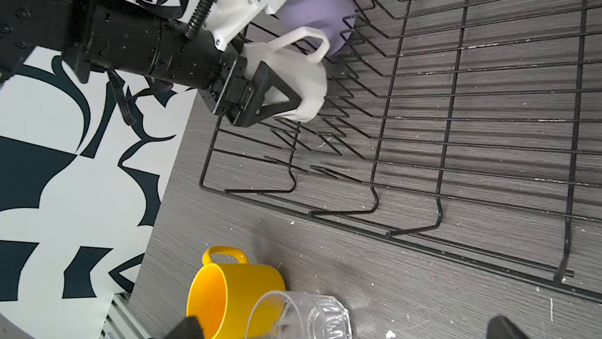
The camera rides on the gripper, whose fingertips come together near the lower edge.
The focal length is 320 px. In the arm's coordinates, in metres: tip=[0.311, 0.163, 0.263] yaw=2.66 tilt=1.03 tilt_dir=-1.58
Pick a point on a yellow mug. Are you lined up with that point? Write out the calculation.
Yellow mug: pixel (229, 287)
Where the gripper would land if lowered vertically: (524, 310)
Offset right in the picture: about -0.271 m
Offset up in the picture: about 0.015 m
Picture right, in the arm's axes = (cos(yaw), sin(yaw)) = (cos(2.66), sin(2.66)) = (-0.886, 0.463)
Picture up, in the arm's axes = (-sin(yaw), cos(yaw)) = (-0.463, -0.886)
Move = offset right * picture right + offset up * picture up = -0.271 * (-0.886, 0.463) + 0.015 * (-0.463, -0.886) = (0.233, -0.139) m
New position = tip + move = (0.311, 0.163) + (0.233, -0.139) = (0.544, 0.024) m
Distance to move = sqrt(0.233^2 + (-0.139)^2) = 0.271 m
Lined up (within 0.02 m)? 0.271 >= 0.02, so no
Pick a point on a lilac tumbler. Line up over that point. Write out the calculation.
Lilac tumbler: pixel (316, 7)
Where the gripper would land if lowered vertically: (524, 310)
Offset right in the picture: about -0.151 m
Offset up in the picture: about 0.308 m
Picture right, in the arm's axes = (cos(yaw), sin(yaw)) = (cos(2.66), sin(2.66)) = (-0.886, 0.463)
Picture up, in the arm's axes = (-sin(yaw), cos(yaw)) = (-0.463, -0.886)
Move = offset right * picture right + offset up * picture up = -0.151 * (-0.886, 0.463) + 0.308 * (-0.463, -0.886) = (-0.009, -0.343) m
New position = tip + move = (0.311, 0.163) + (-0.009, -0.343) = (0.302, -0.180) m
Distance to move = sqrt((-0.009)^2 + (-0.343)^2) = 0.343 m
Lined up to begin with (within 0.02 m)? 0.343 >= 0.02, so no
